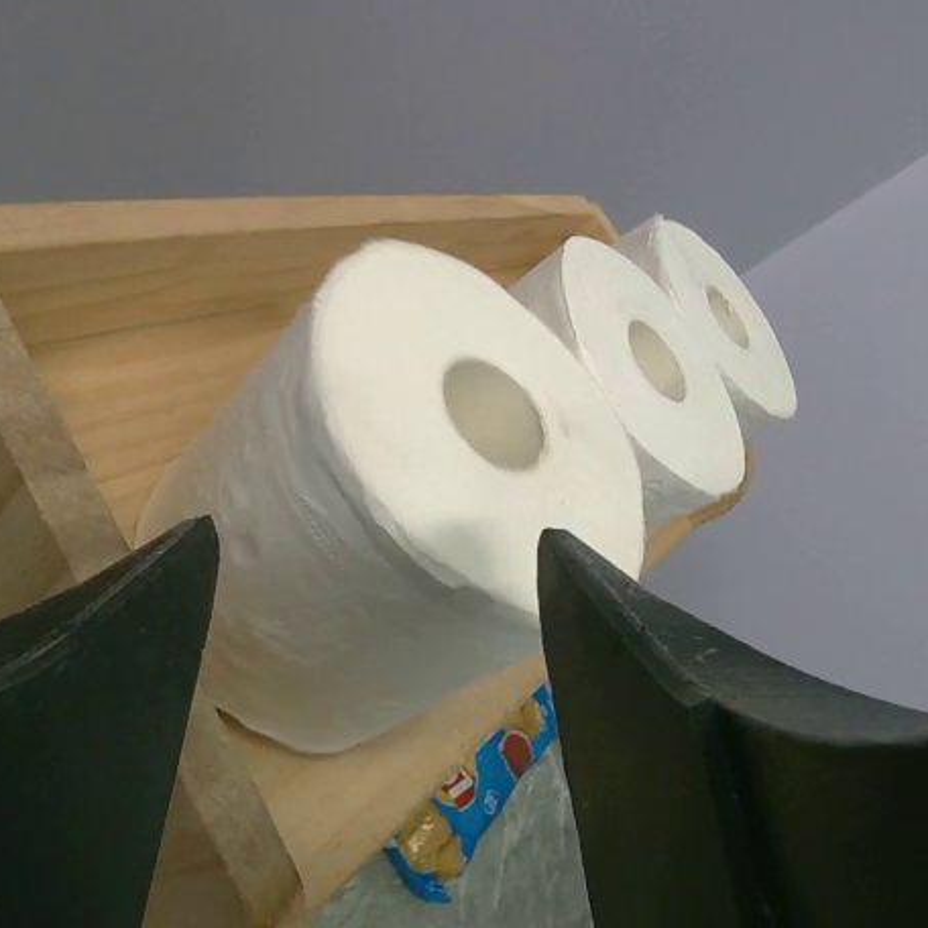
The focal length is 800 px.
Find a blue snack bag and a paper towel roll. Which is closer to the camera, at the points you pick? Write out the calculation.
Blue snack bag: at (438, 837), depth ≈ 72.4 cm
Paper towel roll: at (383, 471), depth ≈ 16.7 cm
Comparison: 16.7 < 72.4
Answer: paper towel roll
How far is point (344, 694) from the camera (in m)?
0.208
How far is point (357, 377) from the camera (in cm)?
17.4
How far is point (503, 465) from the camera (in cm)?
20.4
